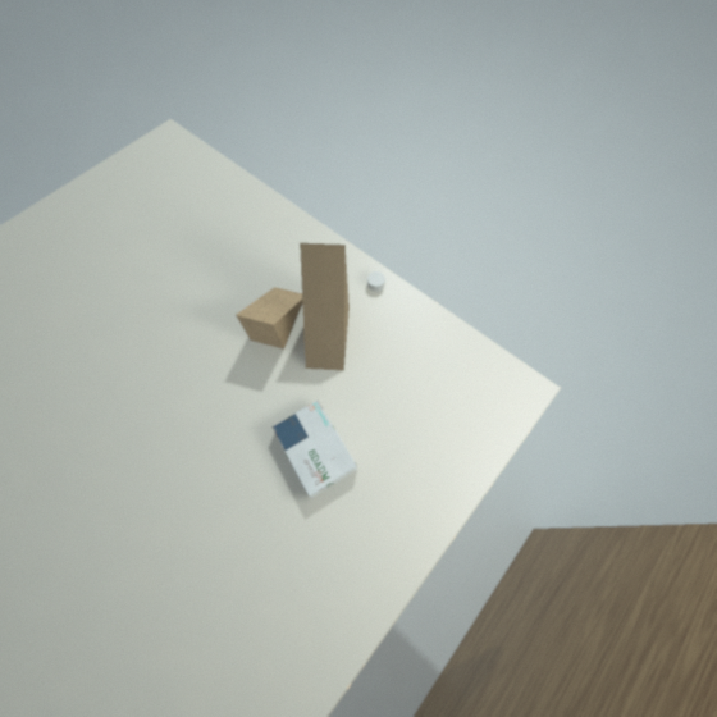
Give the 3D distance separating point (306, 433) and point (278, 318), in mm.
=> 171 millimeters.
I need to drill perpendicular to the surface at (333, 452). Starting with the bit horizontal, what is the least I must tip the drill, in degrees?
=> 90 degrees.
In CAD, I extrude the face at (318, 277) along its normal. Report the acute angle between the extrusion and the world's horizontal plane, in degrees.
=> 36 degrees.
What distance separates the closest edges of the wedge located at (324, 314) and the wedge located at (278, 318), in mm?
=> 19 millimeters.
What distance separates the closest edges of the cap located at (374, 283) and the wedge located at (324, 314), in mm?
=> 50 millimeters.
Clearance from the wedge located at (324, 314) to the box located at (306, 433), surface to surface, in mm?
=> 58 millimeters.
